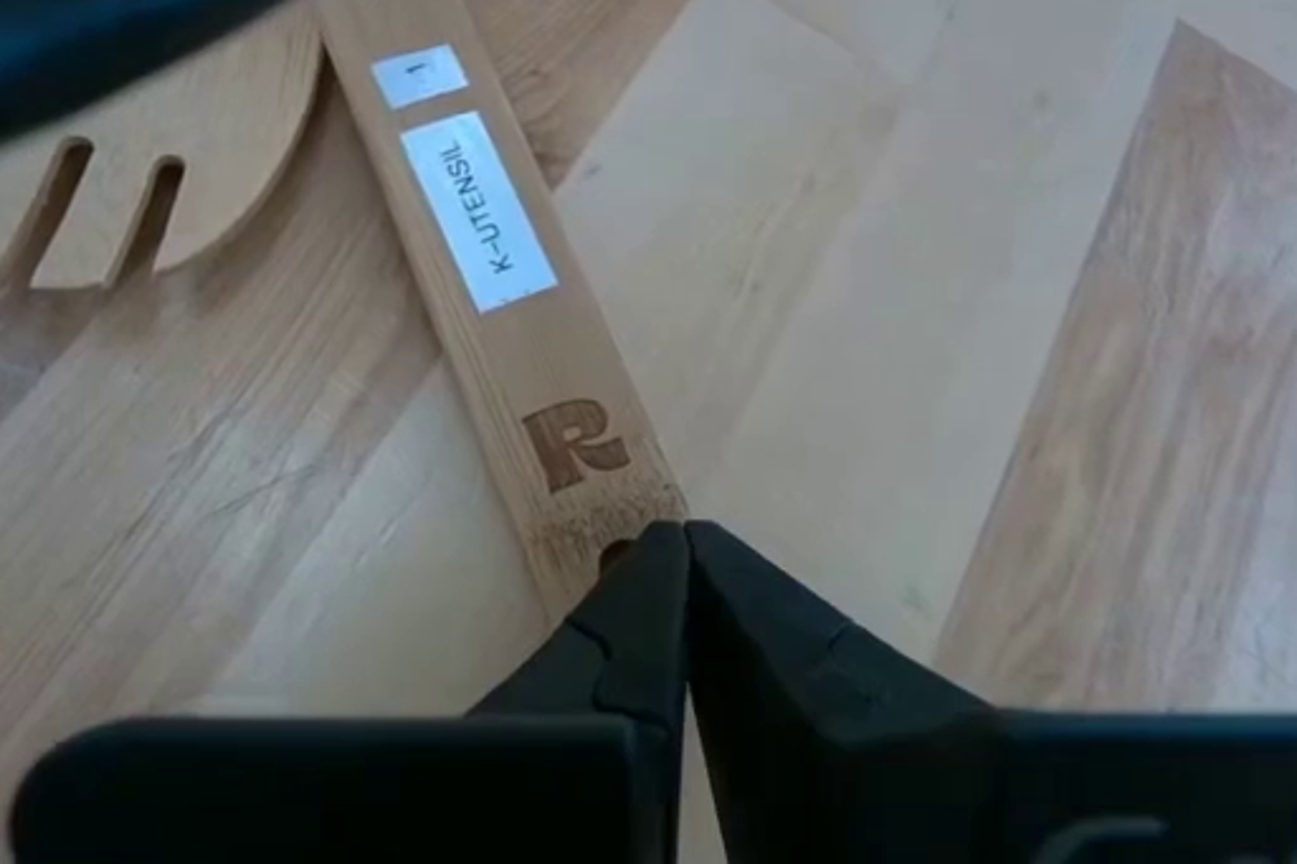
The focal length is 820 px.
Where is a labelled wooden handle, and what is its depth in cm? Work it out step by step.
Pixel: (583, 480)
Opposite edges: (426, 300), (569, 242)
Span in pixels = sqrt((569 - 426)^2 + (300 - 242)^2) = 154 px
True span ≈ 2.3 cm
Distance from the camera = focal length * true span / span in pixels = 820 * 2.3 / 154 = 12.2 cm
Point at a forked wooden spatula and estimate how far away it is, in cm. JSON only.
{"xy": [211, 117], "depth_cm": 11.9}
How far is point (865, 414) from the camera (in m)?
0.132
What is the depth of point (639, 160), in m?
0.136
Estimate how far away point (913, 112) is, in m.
0.150
